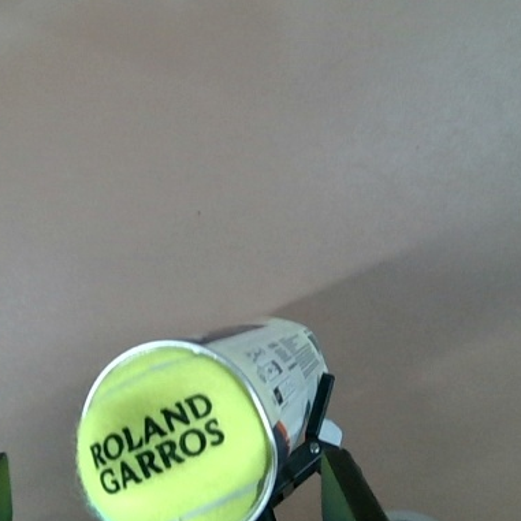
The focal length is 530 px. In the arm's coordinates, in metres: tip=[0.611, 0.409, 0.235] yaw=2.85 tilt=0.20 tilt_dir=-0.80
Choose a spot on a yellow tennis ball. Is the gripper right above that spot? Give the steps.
Yellow tennis ball: at (174, 447)
Spot straight below the gripper: (166, 460)
Error right in the image ≈ 0.003 m
Error up in the image ≈ 0.006 m
Image right, in the arm's axes = (cos(yaw), sin(yaw)) = (cos(2.85), sin(2.85)) = (-0.958, 0.287)
Image up, in the arm's axes = (-sin(yaw), cos(yaw)) = (-0.287, -0.958)
Move = error right * image right + error up * image up = 0.003 * (-0.958, 0.287) + 0.006 * (-0.287, -0.958) = (-0.005, -0.005) m
Goal = tip + move = (0.611, 0.409) + (-0.005, -0.005) = (0.606, 0.404) m
Length of the move = sqrt((-0.005)^2 + (-0.005)^2) = 0.007 m
Lined up (within 0.02 m)? 0.007 < 0.02, so yes
